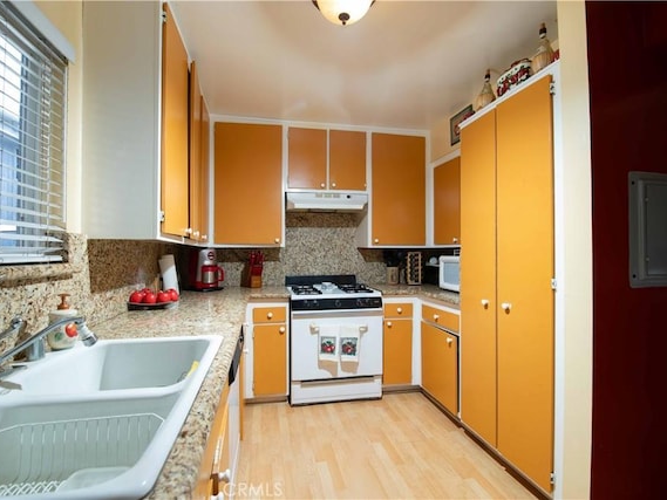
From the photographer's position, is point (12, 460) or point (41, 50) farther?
point (41, 50)

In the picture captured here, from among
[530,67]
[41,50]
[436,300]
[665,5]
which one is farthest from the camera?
[436,300]

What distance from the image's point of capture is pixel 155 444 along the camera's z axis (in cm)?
51

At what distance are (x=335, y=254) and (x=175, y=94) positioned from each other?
6.50 feet

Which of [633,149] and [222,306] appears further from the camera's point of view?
[222,306]

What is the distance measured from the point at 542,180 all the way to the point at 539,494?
4.92 ft

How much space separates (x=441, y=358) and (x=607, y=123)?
169cm

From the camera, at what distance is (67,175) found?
1140 millimetres

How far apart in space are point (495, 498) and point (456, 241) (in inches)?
65.1

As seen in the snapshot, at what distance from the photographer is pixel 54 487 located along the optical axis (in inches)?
25.9

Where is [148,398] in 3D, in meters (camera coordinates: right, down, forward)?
(-0.45, 0.36, 0.72)

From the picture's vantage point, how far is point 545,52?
1.46m

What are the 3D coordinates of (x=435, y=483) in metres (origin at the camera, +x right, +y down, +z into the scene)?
(0.52, 1.21, 1.60)

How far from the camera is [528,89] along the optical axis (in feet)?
4.87

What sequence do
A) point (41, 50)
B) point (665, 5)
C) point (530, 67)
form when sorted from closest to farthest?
point (41, 50)
point (665, 5)
point (530, 67)

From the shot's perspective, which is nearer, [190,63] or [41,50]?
[41,50]

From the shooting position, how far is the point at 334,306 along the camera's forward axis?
2.39 metres

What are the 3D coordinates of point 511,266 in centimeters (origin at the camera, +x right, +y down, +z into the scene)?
(91, 8, 160)

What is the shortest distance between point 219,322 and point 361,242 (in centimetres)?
183

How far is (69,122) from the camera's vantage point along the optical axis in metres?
1.14

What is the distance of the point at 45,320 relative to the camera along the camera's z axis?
1.00 m

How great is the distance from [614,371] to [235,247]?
2.56m

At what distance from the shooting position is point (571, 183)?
1.28 metres
